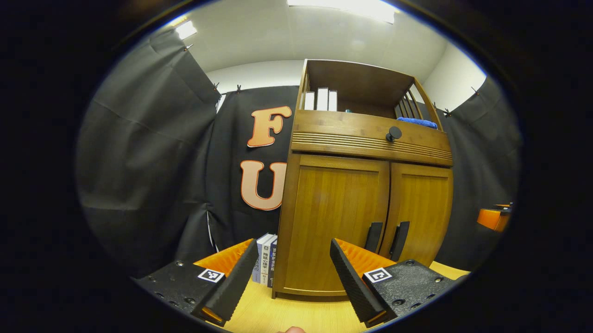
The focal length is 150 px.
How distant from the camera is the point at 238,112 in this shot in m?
0.92

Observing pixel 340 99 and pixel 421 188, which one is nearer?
pixel 421 188

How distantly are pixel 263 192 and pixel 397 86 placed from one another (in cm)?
103.0

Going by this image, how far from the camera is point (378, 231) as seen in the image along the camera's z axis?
0.30 m

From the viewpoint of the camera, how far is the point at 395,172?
33.8 cm

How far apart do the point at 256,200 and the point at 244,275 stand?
0.73m

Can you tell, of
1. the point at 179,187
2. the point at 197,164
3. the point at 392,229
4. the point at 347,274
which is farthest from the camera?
the point at 197,164

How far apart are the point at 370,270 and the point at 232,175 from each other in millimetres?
876

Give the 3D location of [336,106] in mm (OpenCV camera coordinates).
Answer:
(154, -259, 487)

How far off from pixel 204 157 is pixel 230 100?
1.770ft

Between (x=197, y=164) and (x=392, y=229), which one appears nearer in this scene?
(x=392, y=229)

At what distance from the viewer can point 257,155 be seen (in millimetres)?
830

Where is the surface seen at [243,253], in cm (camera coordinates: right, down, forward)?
(-4.7, 8.9, 11.1)

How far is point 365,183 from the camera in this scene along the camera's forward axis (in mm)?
348

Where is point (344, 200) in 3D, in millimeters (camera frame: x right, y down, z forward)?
(124, 90, 347)

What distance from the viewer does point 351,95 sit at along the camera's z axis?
75.4cm

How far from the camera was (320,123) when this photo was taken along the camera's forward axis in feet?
1.30

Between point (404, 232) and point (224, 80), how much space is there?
2.10 meters

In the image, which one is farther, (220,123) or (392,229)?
(220,123)

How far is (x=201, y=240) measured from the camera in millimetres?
658

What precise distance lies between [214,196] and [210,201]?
4.8 cm

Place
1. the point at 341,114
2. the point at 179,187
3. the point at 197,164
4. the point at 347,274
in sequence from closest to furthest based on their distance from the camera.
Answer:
the point at 347,274 → the point at 341,114 → the point at 179,187 → the point at 197,164

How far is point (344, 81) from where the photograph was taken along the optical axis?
0.66m
